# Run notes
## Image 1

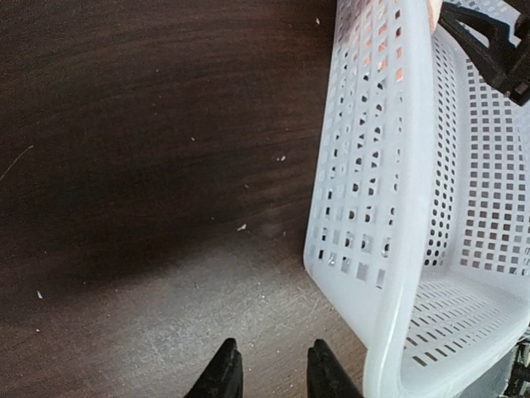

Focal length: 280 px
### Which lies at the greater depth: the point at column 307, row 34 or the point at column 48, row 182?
The point at column 307, row 34, I'd say.

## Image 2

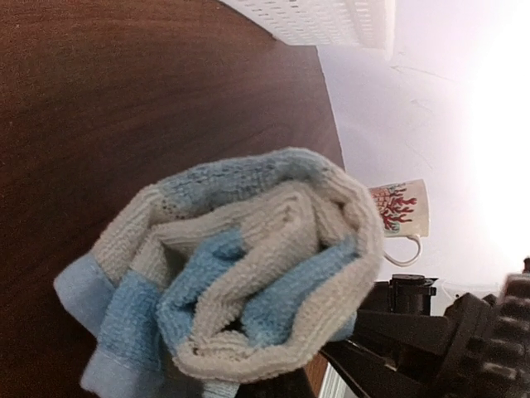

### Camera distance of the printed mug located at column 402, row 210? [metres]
0.380 m or so.

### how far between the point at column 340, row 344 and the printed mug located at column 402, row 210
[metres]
~0.312 m

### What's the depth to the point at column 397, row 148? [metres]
I'd estimate 0.515 m.

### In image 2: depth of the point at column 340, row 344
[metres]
It's 0.118 m away.

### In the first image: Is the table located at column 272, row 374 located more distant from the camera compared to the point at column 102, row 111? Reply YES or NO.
YES

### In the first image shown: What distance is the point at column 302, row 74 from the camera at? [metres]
Approximately 0.171 m.

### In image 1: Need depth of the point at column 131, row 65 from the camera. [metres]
Approximately 0.125 m.

